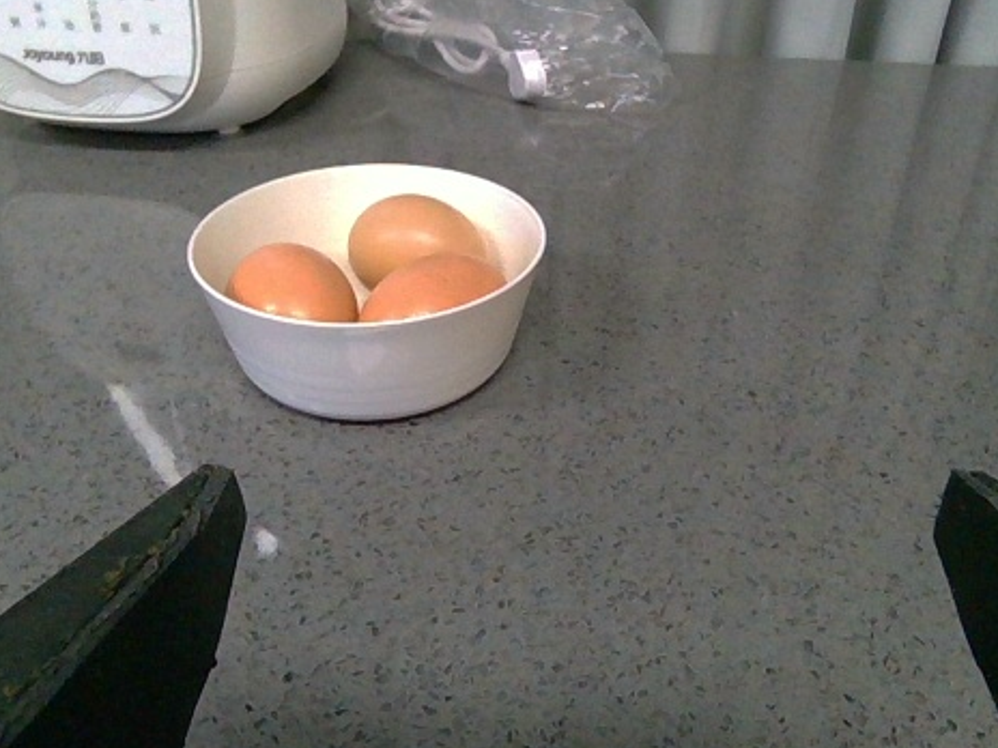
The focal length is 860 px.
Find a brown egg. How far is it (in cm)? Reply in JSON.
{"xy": [291, 280], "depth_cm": 27.2}
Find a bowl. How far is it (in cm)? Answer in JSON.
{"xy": [334, 370], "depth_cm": 25.5}
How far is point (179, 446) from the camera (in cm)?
26.7
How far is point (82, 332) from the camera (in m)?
0.32
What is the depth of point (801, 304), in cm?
35.0
